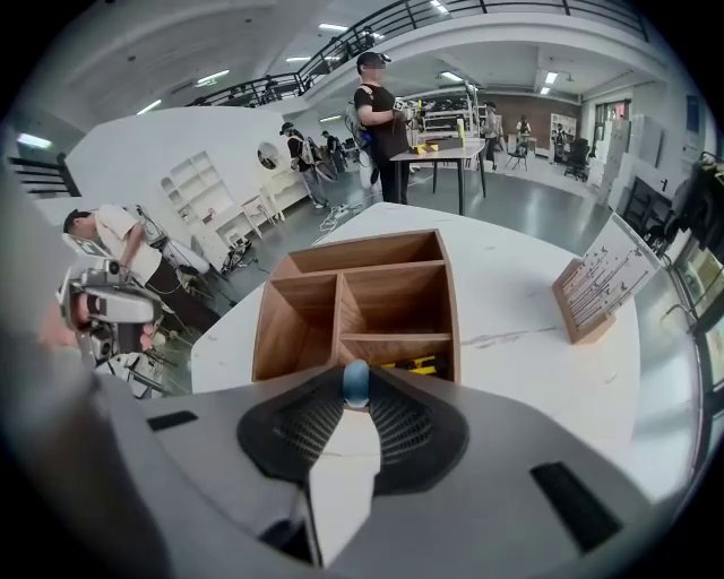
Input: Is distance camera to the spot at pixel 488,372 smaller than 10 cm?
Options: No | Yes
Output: No
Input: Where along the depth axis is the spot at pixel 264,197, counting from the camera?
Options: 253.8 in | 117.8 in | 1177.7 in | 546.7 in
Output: 117.8 in
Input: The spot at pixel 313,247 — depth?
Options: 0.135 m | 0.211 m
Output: 0.211 m
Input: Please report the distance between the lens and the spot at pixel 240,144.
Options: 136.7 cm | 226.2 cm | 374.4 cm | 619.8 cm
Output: 226.2 cm
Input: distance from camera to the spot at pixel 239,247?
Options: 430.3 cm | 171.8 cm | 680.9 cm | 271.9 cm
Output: 271.9 cm
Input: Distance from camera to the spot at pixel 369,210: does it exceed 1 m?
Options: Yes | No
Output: No
